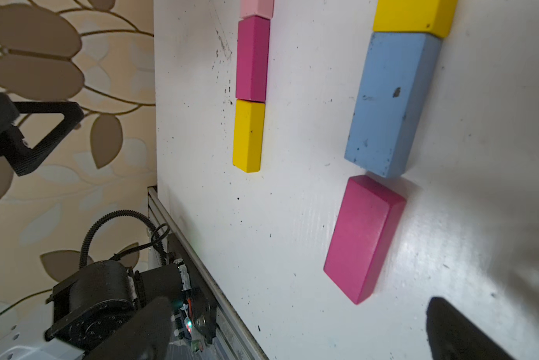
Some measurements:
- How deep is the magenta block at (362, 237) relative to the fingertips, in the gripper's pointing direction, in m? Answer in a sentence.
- The axial distance from the jaws to the magenta block at (362, 237) is 0.04 m.
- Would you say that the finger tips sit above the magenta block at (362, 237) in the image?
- No.
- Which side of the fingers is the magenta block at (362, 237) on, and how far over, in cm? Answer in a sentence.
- Relative to the jaws, the side-to-side position of the magenta block at (362, 237) is 3 cm right.
